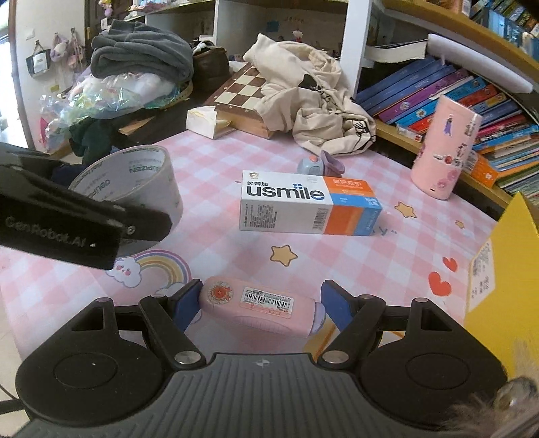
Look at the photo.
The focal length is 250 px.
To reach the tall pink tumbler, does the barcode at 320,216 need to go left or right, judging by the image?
right
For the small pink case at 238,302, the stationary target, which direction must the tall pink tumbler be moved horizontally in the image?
left
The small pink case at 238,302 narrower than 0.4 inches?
No.
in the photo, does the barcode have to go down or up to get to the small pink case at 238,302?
down
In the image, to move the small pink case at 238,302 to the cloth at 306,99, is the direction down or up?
up
